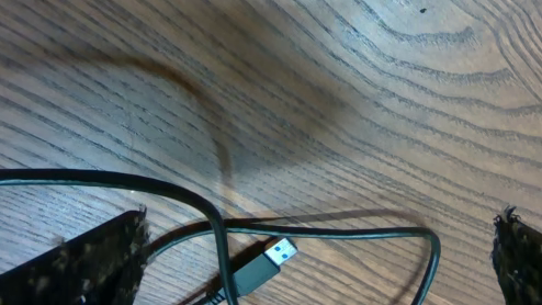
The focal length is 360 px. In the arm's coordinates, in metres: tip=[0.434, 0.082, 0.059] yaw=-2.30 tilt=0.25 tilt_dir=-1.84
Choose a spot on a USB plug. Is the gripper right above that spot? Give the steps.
USB plug: pixel (270, 261)
Spot straight below the gripper: (289, 135)
Offset right in the image ≈ -0.011 m
Offset up in the image ≈ -0.064 m
Image right, in the arm's axes = (cos(yaw), sin(yaw)) = (cos(-2.30), sin(-2.30)) = (-0.666, -0.746)
Image up, in the arm's axes = (-sin(yaw), cos(yaw)) = (0.746, -0.666)
Move = offset right × image right + offset up × image up = -0.011 × (-0.666, -0.746) + (-0.064) × (0.746, -0.666) = (-0.040, 0.051) m
Target = tip + move = (0.434, 0.082) + (-0.040, 0.051) = (0.394, 0.133) m
Distance to move = √((-0.040)² + 0.051²) = 0.065 m
Lined up (within 0.02 m)? 0.065 ≥ 0.02, so no
